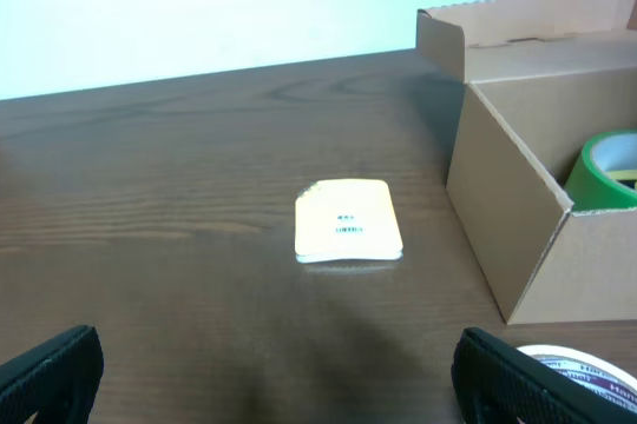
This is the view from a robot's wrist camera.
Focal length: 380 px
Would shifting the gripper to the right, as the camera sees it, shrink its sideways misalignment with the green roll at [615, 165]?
yes

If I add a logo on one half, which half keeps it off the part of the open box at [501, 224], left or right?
left

